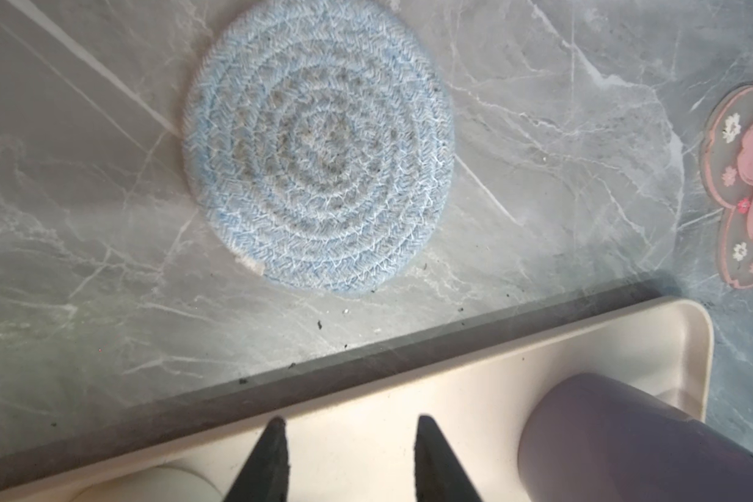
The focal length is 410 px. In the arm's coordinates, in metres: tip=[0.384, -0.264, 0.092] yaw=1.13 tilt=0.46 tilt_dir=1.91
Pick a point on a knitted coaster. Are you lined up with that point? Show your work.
Knitted coaster: at (319, 139)
Where the gripper would land: (285, 313)
Error right in the picture ≈ 0.014 m
Error up in the picture ≈ 0.065 m
Picture right, in the arm's axes = (cos(yaw), sin(yaw)) = (cos(1.13), sin(1.13)) = (0.427, 0.904)
Picture up, in the arm's axes = (-sin(yaw), cos(yaw)) = (-0.904, 0.427)
Move = error right × picture right + error up × picture up = 0.014 × (0.427, 0.904) + 0.065 × (-0.904, 0.427) = (-0.053, 0.040) m
Target = tip + move = (0.384, -0.264) + (-0.053, 0.040) = (0.331, -0.224) m
Length of the move = √((-0.053)² + 0.040²) = 0.066 m
Lined up (within 0.02 m)? 0.066 ≥ 0.02, so no
